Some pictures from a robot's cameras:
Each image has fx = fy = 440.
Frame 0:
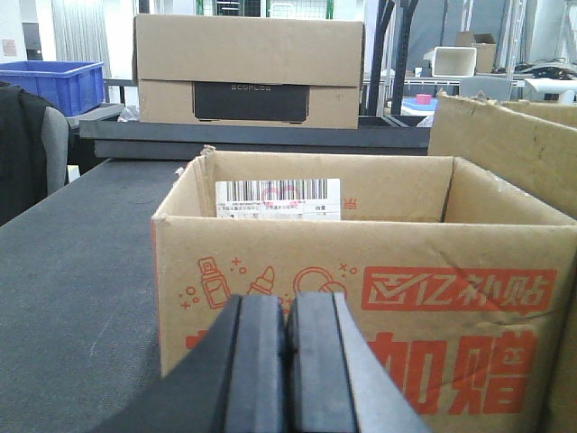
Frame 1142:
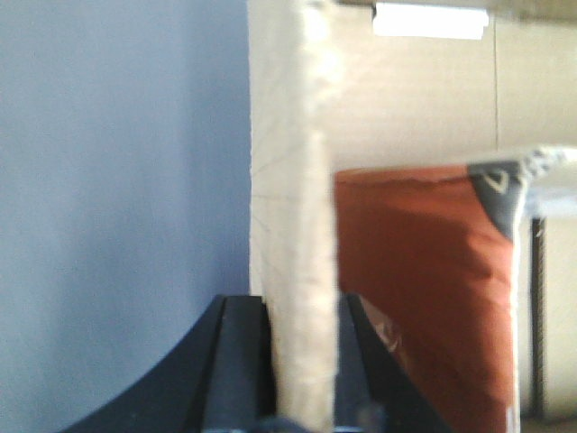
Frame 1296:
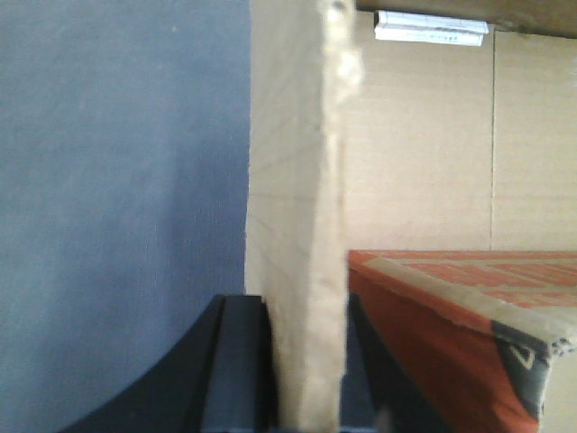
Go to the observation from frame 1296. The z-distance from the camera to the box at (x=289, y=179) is 3 in.
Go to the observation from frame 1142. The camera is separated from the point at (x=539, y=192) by 6 in.
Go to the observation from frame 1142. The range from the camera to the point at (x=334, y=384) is 3 in.
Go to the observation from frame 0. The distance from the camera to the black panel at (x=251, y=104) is 37 in.
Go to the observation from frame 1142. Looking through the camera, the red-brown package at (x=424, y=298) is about 6 in away.
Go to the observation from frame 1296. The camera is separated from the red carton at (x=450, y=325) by 6 in.
